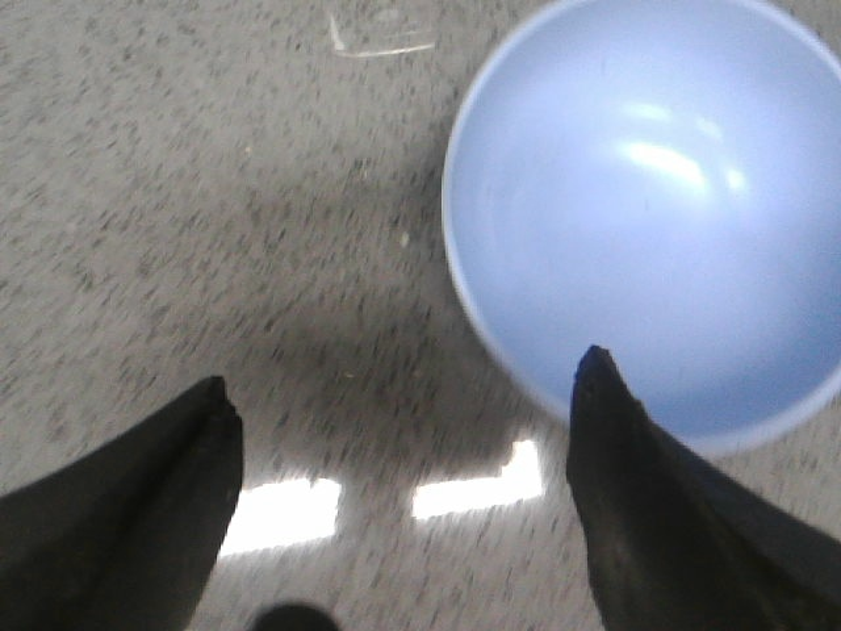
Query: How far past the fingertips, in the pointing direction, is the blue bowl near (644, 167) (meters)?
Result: Around 0.135 m forward.
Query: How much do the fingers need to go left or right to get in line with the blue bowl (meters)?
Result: 0.082 m to the right, approximately.
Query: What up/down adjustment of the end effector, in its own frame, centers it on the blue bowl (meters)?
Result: About 0.031 m up.
